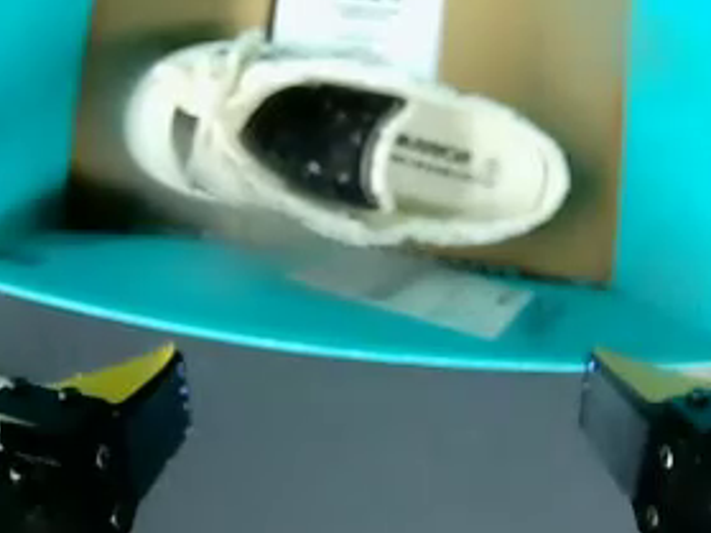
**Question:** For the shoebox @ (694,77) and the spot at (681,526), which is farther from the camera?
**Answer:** The shoebox @ (694,77).

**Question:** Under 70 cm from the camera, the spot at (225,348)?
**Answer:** Yes.

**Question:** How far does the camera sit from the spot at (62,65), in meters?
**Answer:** 0.31 m.

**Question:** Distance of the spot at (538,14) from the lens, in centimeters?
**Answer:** 31 cm.

